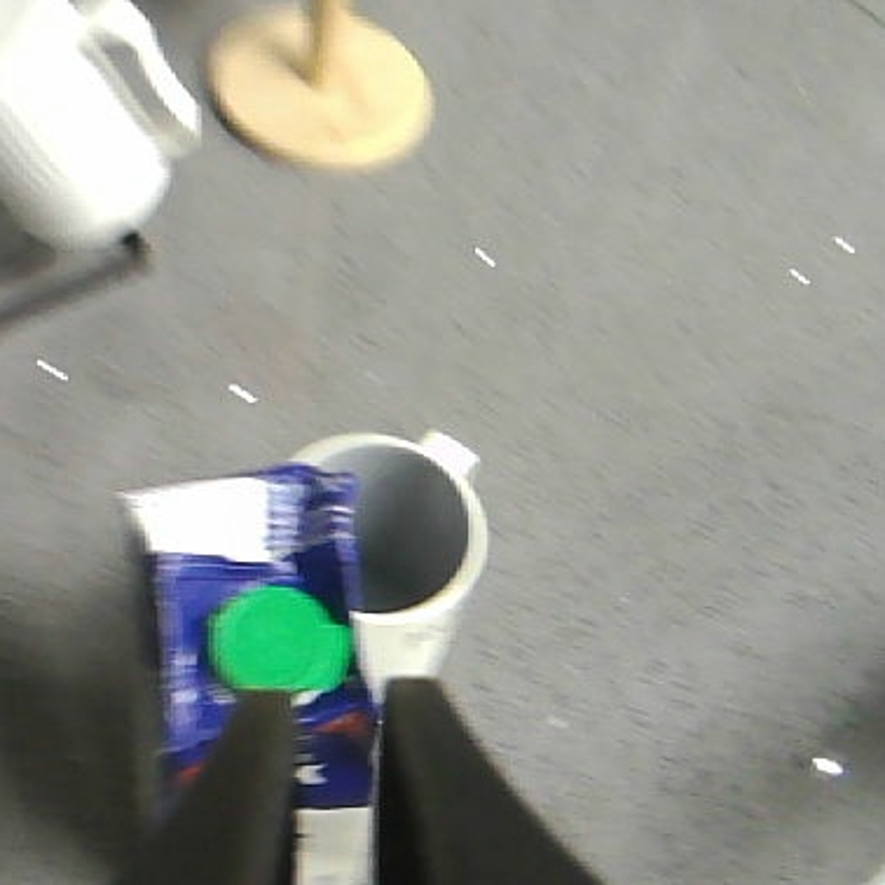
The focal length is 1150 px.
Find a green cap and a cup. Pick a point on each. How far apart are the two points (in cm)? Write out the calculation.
Green cap: pixel (277, 642), depth ≈ 30.8 cm
Cup: pixel (422, 520), depth ≈ 48.1 cm
Difference in the image plane ≈ 5.3 cm
Depth difference = 48.1 - 30.8 = 17.3 cm
Total distance = √(difference in the image plane² + depth difference²) = √(5.3² + 17.3²) = 18.1 cm
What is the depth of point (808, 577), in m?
0.550
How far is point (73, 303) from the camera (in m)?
0.616
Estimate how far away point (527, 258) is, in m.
0.656
